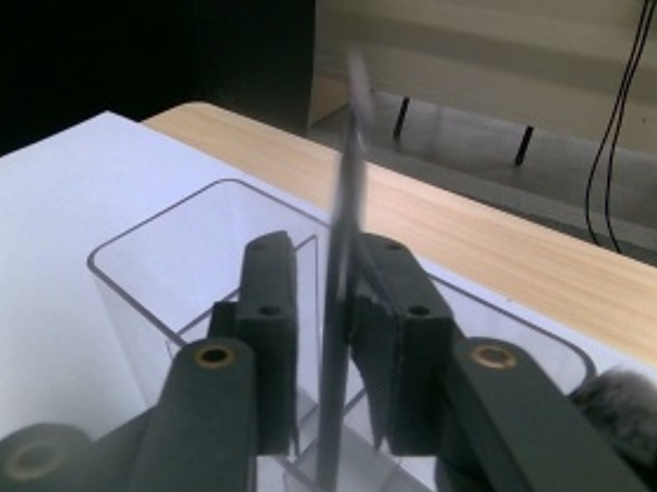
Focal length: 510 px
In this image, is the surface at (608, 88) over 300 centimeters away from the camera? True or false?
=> False
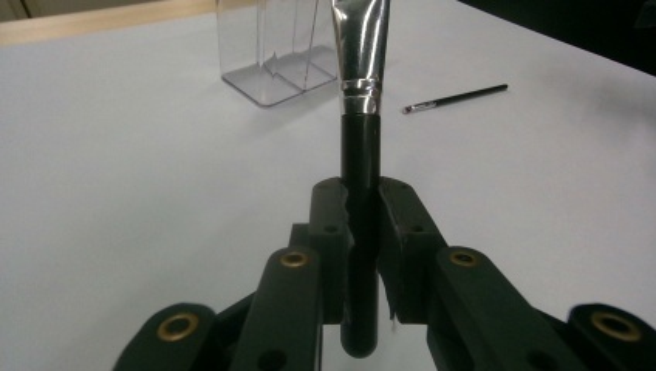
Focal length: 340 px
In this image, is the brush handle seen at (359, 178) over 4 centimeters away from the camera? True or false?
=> True
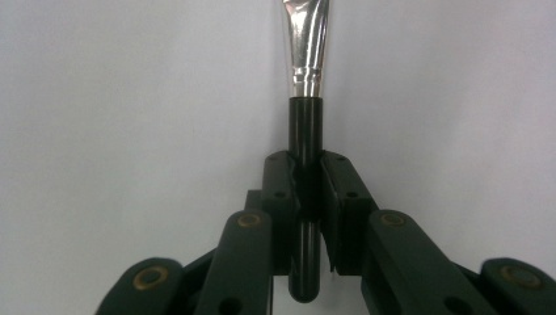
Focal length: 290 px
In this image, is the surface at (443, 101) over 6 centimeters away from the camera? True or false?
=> True
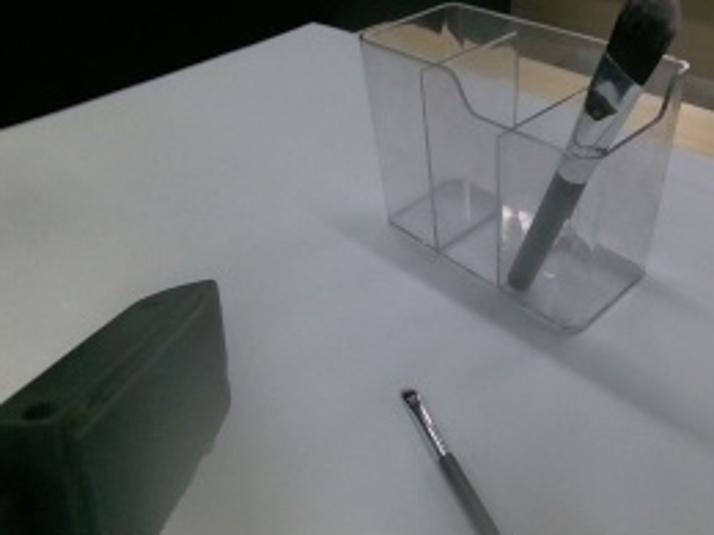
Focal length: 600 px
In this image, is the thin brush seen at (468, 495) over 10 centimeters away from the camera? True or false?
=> True
